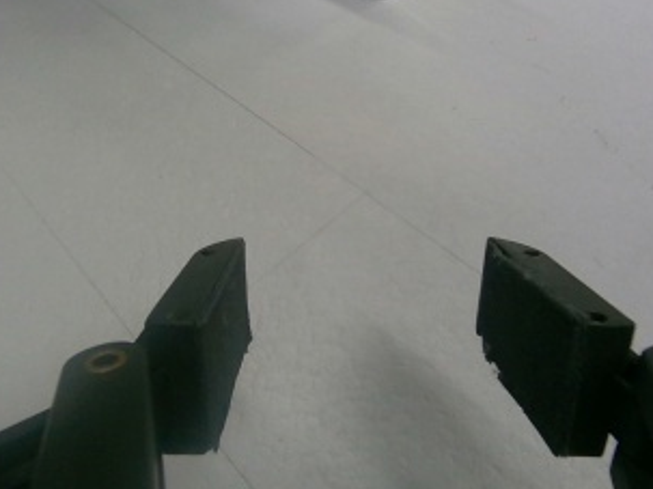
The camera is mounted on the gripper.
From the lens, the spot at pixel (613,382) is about 67 millimetres away.
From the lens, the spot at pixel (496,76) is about 211 millimetres away.
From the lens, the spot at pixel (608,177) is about 174 millimetres away.
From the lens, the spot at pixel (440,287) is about 151 millimetres away.
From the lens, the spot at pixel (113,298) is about 154 millimetres away.
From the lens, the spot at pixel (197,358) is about 70 millimetres away.
